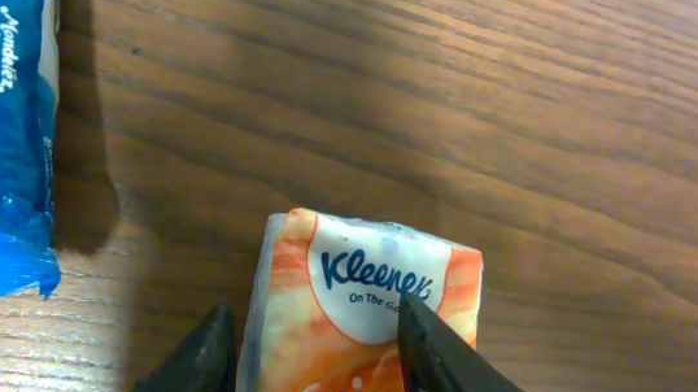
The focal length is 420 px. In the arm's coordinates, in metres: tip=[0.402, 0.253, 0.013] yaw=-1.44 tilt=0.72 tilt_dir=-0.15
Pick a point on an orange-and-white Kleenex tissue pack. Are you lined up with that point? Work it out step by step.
Orange-and-white Kleenex tissue pack: pixel (369, 290)
Where the gripper would land if lowered vertically: (305, 338)
Offset right in the picture ≈ 0.012 m
Offset up in the picture ≈ 0.010 m
Picture right, in the arm's axes = (cos(yaw), sin(yaw)) = (cos(-1.44), sin(-1.44)) = (0.130, -0.991)
Picture up, in the arm's axes = (-sin(yaw), cos(yaw)) = (0.991, 0.130)
Move = offset right × picture right + offset up × picture up = 0.012 × (0.130, -0.991) + 0.010 × (0.991, 0.130) = (0.011, -0.011) m
Goal = tip + move = (0.402, 0.253) + (0.011, -0.011) = (0.413, 0.242) m
Distance to move = √(0.011² + (-0.011)²) = 0.016 m
Lined up (within 0.02 m)? 0.016 < 0.02, so yes
